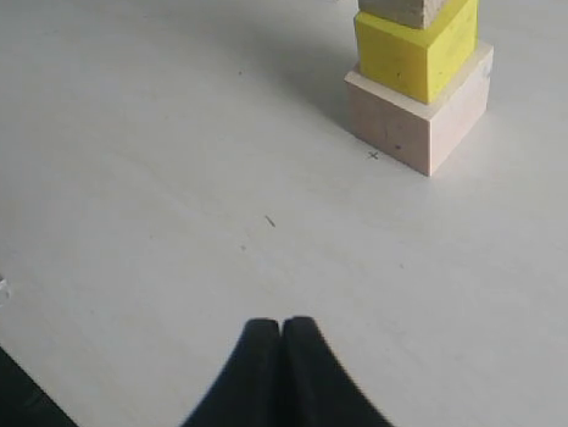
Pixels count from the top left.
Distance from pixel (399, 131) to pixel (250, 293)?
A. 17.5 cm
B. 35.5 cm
A
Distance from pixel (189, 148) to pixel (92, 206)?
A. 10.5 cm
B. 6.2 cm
A
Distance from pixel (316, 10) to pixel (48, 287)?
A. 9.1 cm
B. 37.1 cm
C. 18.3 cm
B
